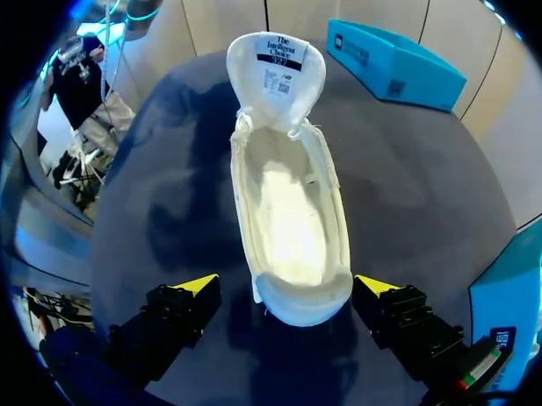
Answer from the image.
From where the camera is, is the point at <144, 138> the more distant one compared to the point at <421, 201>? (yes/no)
Yes.
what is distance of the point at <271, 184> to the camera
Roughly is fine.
The camera is 0.21 m from the point at <271, 184>.
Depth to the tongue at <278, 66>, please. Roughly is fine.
Looks like 0.12 m.
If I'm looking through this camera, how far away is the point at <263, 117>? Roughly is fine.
That's 0.16 m.
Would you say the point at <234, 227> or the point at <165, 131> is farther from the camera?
I'd go with the point at <165, 131>.
